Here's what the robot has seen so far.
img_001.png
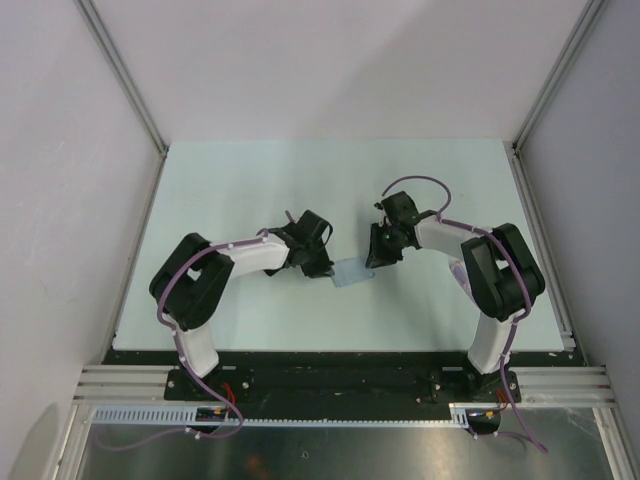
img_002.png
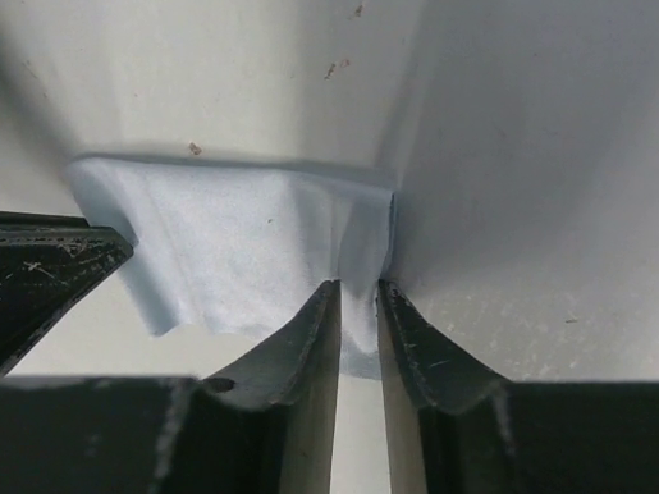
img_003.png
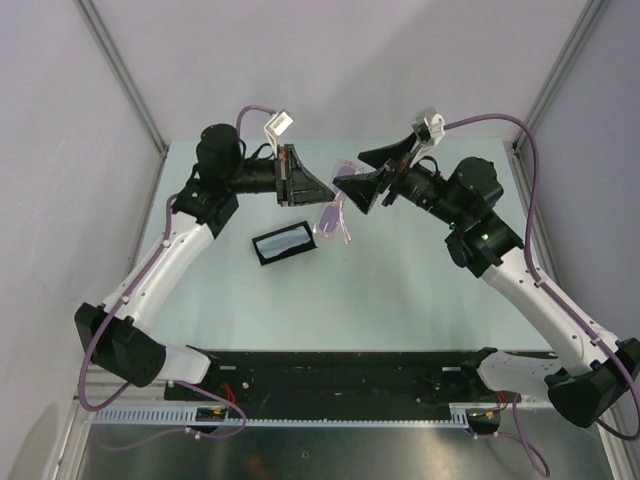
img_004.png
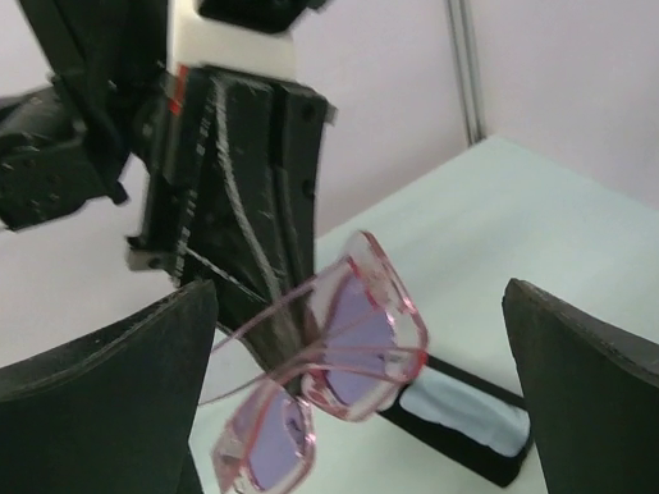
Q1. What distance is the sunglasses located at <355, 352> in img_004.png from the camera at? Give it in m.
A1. approx. 0.156 m

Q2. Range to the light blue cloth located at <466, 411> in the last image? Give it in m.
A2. approx. 0.550 m

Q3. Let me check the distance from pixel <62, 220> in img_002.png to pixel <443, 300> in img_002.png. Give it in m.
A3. approx. 0.142 m

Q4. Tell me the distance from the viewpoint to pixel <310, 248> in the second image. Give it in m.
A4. approx. 0.155 m

